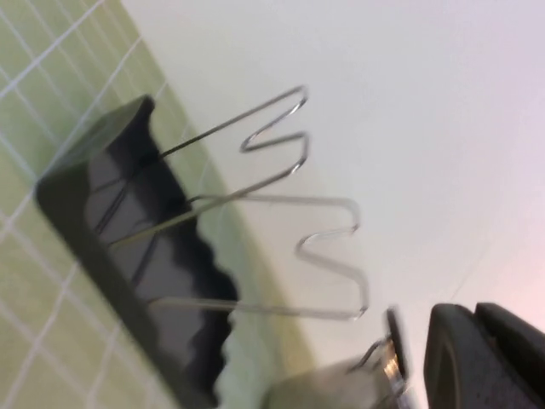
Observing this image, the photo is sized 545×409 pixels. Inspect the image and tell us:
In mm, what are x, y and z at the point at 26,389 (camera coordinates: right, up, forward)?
(-123, -92, 257)

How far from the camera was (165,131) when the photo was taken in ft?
1.79

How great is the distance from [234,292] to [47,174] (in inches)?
10.14

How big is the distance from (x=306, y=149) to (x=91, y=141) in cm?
28.6

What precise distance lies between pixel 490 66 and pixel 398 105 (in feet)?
0.33

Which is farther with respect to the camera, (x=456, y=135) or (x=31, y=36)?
(x=456, y=135)

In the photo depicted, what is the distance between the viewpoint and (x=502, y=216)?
636 millimetres

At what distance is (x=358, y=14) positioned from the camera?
1.699ft

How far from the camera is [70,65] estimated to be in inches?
16.36

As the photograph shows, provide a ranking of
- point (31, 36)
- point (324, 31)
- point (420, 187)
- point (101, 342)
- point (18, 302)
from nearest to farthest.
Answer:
point (18, 302) < point (101, 342) < point (31, 36) < point (324, 31) < point (420, 187)

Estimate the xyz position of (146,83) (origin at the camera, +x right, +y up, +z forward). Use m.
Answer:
(-0.136, 0.132, 0.548)

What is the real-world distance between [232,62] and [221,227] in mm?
188

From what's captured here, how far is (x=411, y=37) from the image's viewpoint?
0.53 meters

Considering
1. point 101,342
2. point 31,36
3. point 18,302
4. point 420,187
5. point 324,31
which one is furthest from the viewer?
point 420,187

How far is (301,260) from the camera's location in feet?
2.29

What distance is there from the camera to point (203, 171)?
61.6 centimetres

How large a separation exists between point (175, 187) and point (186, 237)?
0.05 m

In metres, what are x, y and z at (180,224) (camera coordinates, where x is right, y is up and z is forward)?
(-0.091, -0.018, 0.495)

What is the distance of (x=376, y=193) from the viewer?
63.0 centimetres

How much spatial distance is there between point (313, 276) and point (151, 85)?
33.4cm

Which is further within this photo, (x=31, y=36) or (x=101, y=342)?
(x=31, y=36)

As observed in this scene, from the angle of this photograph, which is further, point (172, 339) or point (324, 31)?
point (324, 31)

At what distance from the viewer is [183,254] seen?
48.7 centimetres
